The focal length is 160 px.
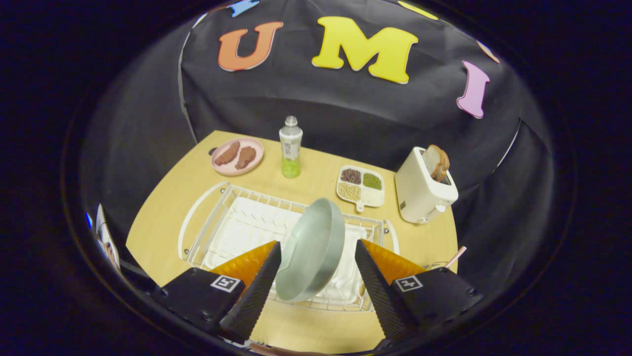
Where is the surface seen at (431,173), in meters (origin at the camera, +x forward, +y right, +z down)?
(0.361, 0.308, -0.026)

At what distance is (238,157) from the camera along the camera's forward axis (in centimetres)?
53.5

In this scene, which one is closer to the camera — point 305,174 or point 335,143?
point 305,174

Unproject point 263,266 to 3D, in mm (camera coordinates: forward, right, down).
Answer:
(93, -41, 70)

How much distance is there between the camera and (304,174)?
21.25 inches

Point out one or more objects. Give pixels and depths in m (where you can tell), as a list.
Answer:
- pink dish [237,155]: 0.544 m
- cream toaster [425,191]: 0.356 m
- pink striped handle [456,256]
- white wire dish rack [222,222]
- bottle [291,147]: 0.414 m
- small white divided tray [361,186]: 0.517 m

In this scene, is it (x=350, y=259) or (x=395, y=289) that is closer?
(x=395, y=289)

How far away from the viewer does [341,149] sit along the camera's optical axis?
0.706m

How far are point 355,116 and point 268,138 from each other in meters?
0.428

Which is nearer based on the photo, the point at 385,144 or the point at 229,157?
the point at 229,157

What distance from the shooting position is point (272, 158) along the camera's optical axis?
575mm

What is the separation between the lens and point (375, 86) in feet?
1.461

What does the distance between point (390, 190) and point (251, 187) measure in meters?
0.483

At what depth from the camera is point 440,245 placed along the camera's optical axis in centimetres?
39.5

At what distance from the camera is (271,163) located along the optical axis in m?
0.554

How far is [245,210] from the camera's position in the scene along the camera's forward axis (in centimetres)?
39.4

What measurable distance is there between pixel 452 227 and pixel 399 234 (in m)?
0.301

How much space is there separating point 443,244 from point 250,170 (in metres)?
0.765
